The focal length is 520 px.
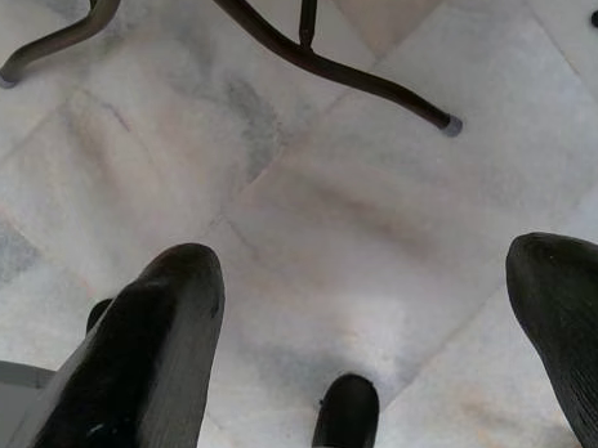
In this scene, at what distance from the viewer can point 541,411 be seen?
619mm

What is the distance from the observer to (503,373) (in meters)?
0.629

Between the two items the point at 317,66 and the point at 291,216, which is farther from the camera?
the point at 291,216

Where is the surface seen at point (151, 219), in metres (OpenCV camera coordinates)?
(-0.193, -0.005, 0.689)

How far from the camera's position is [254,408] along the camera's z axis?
0.640 meters

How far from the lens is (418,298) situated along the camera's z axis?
64.9 cm

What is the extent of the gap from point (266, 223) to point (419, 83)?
0.927 feet

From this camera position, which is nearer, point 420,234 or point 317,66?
point 317,66

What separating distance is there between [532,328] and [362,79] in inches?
20.82

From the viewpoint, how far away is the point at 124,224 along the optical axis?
0.690m

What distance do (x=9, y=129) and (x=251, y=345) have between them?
1.479 ft

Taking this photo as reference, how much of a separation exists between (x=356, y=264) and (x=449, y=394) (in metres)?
0.194

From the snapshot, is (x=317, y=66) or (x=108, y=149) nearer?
(x=317, y=66)

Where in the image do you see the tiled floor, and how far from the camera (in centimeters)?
(352, 211), 67.3 centimeters

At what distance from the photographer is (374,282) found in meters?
0.656

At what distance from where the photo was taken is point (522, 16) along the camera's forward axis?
28.09 inches

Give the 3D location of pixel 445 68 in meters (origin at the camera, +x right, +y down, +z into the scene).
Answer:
(0.201, -0.212, 0.703)

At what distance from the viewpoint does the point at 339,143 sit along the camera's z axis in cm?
68.9
